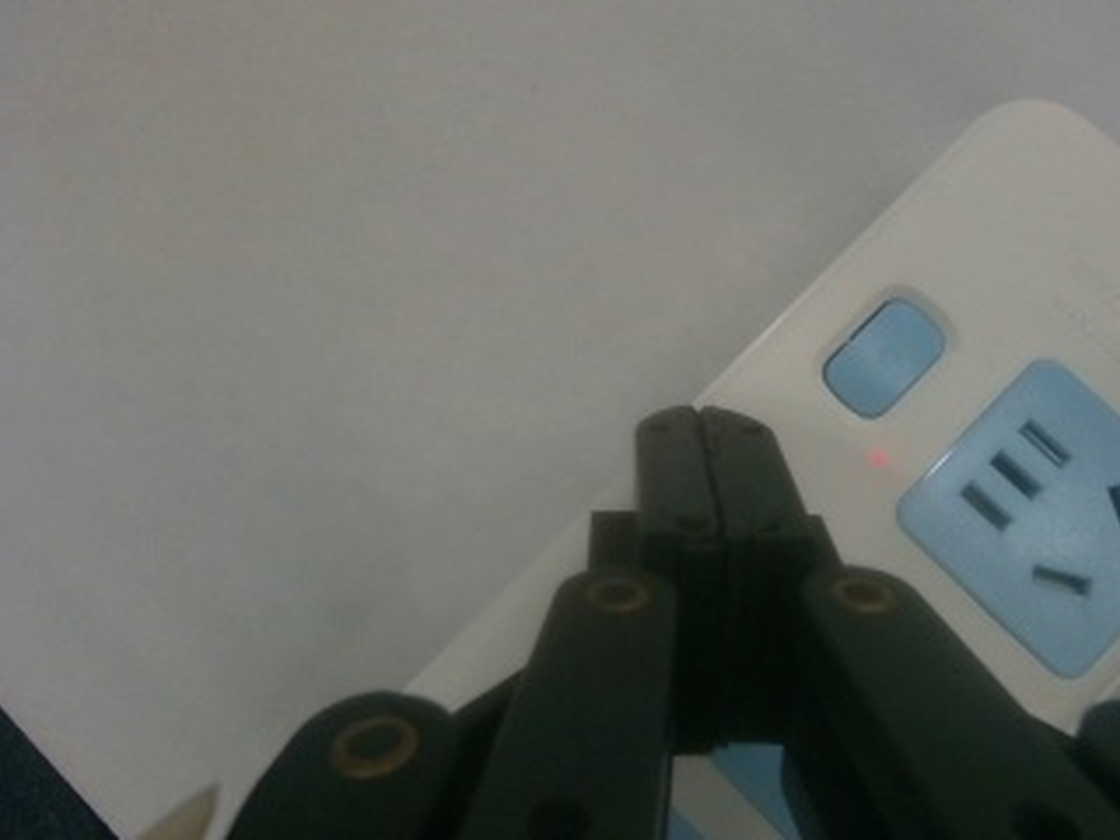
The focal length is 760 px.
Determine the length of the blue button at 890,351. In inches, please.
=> Probably 0.7 inches.
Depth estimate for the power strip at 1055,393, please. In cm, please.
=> 11.0 centimeters, roughly.
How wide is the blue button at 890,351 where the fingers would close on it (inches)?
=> Somewhere near 0.4 inches.
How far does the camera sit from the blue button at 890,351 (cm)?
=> Somewhere near 11.3 centimeters.
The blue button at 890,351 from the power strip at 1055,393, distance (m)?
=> Roughly 0.024 meters in a straight line.
